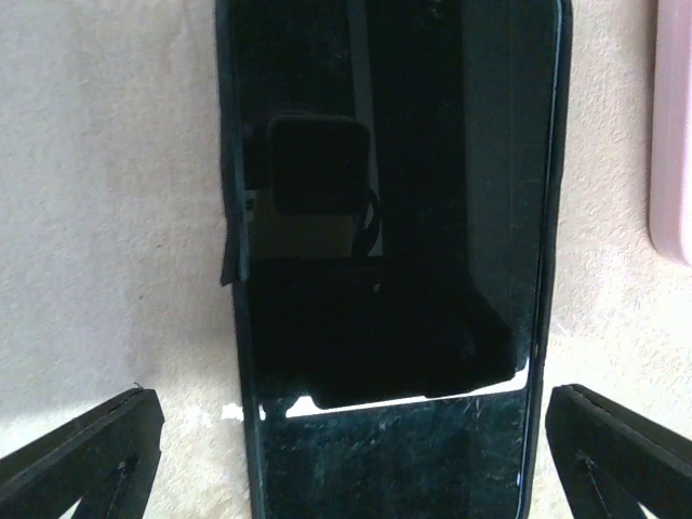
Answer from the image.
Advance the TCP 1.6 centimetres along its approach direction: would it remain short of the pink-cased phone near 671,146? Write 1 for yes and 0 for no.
1

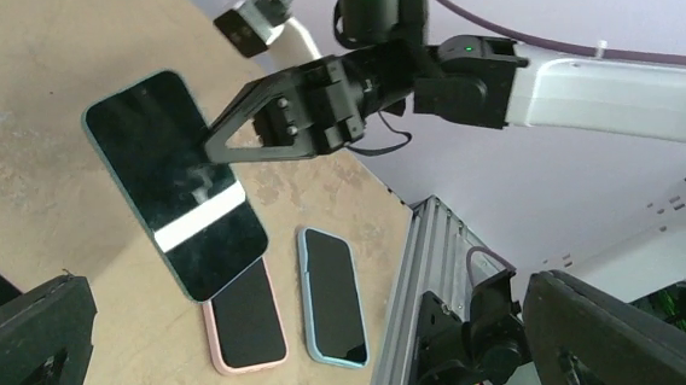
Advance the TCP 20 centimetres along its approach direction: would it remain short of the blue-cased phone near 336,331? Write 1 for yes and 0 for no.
1

